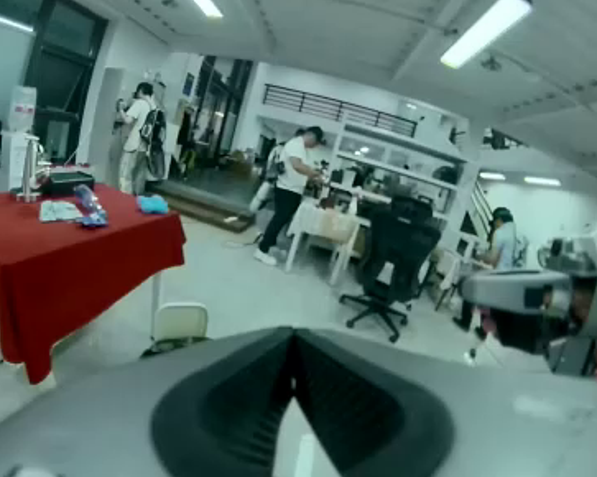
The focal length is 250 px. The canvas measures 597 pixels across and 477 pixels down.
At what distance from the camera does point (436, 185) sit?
10.685 feet

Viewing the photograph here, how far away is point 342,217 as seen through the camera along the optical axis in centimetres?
250.5

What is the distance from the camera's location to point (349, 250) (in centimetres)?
252.9

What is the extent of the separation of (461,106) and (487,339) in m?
3.31

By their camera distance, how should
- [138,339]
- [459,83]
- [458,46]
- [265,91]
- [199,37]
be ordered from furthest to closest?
[265,91] > [199,37] > [459,83] > [458,46] > [138,339]

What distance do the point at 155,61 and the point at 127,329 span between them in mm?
4214

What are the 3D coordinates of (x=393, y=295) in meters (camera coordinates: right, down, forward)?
(0.722, 0.439, 1.828)

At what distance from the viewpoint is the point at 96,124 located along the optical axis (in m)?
2.55

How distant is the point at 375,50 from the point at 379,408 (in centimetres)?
381.5

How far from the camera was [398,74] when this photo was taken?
287.6 centimetres

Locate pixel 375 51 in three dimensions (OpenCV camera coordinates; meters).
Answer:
(1.083, -2.504, 2.744)

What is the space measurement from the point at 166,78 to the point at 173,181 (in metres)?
1.94

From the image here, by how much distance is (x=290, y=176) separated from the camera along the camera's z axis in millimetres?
2525

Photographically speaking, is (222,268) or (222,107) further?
(222,107)

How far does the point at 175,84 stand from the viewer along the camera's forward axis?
12.734ft

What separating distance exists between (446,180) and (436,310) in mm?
1835

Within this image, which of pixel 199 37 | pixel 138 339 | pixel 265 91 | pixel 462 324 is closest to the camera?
pixel 138 339

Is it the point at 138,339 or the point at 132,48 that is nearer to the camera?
the point at 138,339

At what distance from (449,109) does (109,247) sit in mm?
4400

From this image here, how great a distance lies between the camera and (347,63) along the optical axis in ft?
10.48

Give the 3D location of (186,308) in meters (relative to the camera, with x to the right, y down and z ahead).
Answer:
(-0.372, 0.242, 0.785)

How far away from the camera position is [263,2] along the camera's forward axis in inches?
81.87

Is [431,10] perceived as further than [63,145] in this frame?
No
